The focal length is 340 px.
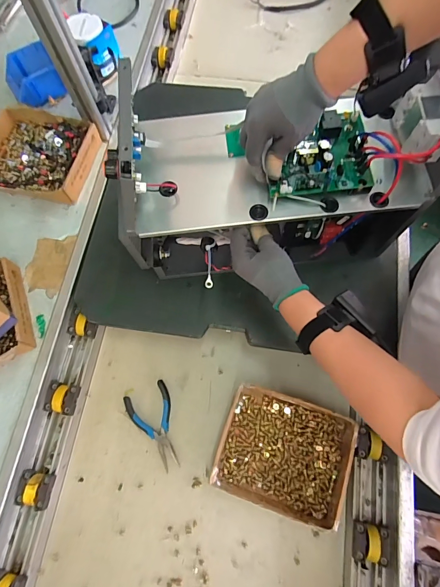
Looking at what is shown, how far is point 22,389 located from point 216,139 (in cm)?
54.4

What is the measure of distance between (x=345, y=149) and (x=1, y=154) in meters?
0.722

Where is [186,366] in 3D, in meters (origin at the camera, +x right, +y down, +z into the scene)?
(-0.068, 0.148, 0.695)

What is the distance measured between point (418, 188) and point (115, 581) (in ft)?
2.596

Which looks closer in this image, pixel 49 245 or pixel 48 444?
pixel 48 444

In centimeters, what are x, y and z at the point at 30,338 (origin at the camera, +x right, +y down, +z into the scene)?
(-33.6, 7.9, 61.1)

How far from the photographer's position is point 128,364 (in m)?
0.691

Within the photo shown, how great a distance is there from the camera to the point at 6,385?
618mm

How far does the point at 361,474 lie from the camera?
1.929 ft

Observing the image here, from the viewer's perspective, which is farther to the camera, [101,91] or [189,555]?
[101,91]

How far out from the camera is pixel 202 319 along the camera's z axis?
63.6cm

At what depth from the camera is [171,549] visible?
0.590 metres

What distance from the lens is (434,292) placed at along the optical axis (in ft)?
1.364

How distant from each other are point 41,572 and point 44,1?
925mm

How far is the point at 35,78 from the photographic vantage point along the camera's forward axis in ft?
2.536

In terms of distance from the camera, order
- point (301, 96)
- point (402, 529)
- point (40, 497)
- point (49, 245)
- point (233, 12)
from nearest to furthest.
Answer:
point (301, 96), point (402, 529), point (40, 497), point (49, 245), point (233, 12)

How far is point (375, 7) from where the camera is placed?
1.084 ft

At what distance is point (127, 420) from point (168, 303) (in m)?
0.239

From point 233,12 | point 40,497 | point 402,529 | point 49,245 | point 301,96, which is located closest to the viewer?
point 301,96

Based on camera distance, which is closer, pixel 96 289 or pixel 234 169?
pixel 234 169

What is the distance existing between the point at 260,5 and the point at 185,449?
1.283 m

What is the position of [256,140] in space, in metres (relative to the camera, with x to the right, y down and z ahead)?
(0.046, -0.192, 0.431)

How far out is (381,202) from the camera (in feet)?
1.581
